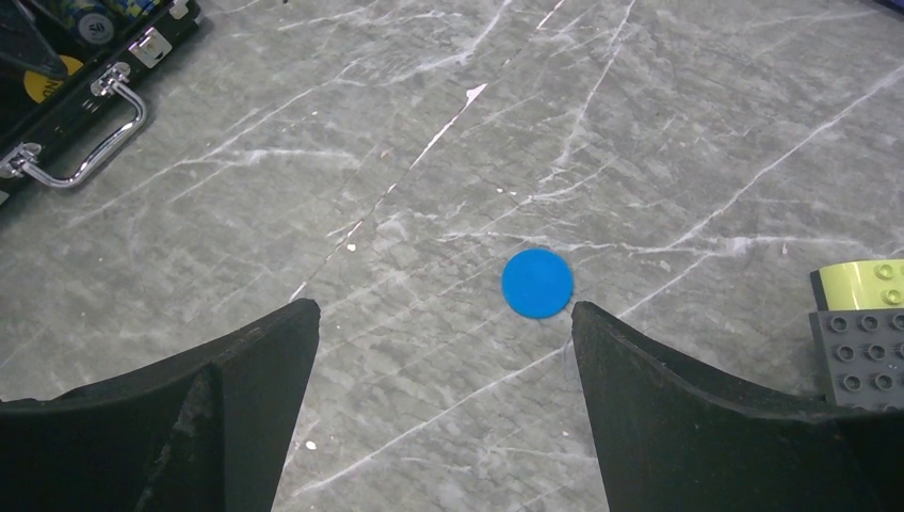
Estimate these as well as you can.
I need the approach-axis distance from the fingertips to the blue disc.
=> 11.5 cm ahead.
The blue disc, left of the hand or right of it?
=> Right, judging by the image.
